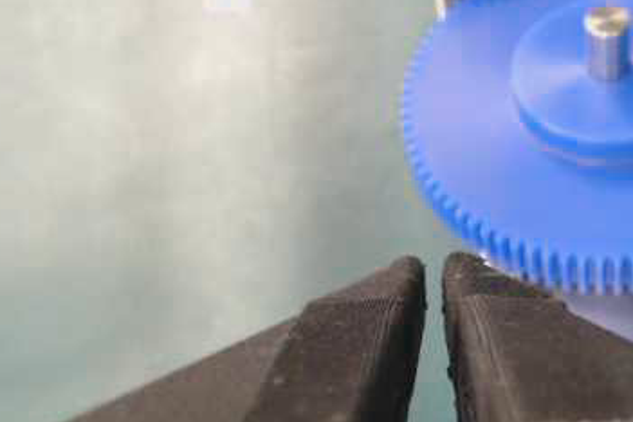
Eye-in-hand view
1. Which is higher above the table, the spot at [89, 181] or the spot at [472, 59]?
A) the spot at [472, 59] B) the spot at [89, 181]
A
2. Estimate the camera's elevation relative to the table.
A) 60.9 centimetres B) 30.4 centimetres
B
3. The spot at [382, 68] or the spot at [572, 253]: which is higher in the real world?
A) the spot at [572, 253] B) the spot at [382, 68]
A
